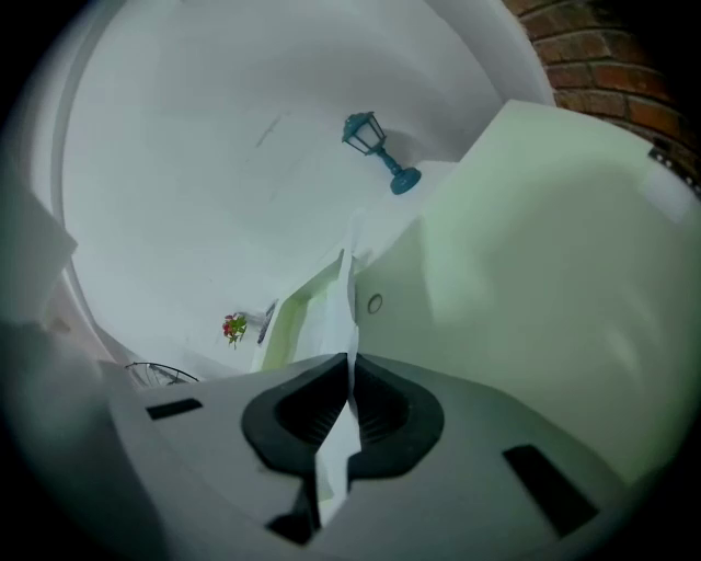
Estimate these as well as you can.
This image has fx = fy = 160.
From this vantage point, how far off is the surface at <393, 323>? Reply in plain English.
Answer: Measured from the camera, the surface at <393, 323> is 0.180 meters away.
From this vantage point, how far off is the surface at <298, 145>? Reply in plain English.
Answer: Measured from the camera, the surface at <298, 145> is 0.302 meters away.
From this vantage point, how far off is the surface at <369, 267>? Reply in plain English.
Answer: Measured from the camera, the surface at <369, 267> is 0.273 meters away.
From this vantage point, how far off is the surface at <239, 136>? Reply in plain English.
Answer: Measured from the camera, the surface at <239, 136> is 0.266 meters away.
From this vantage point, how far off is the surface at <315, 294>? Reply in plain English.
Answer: Measured from the camera, the surface at <315, 294> is 0.338 meters away.
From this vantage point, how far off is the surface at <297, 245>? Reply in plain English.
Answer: Measured from the camera, the surface at <297, 245> is 0.443 meters away.
